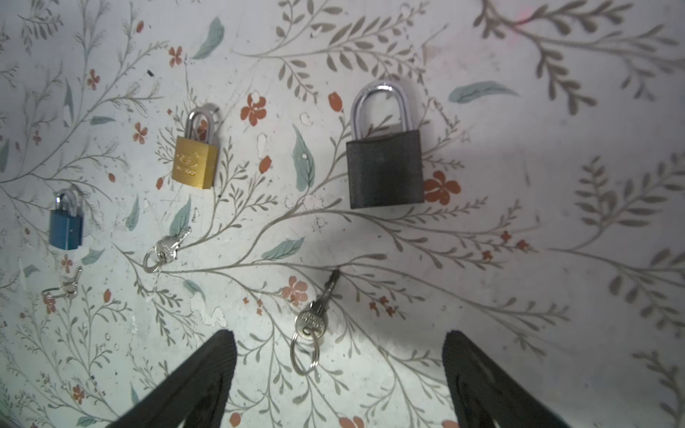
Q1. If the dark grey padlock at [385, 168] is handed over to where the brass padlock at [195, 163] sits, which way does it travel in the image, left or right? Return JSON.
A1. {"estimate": "left"}

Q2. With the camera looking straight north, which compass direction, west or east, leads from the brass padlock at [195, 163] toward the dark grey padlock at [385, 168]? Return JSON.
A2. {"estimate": "east"}

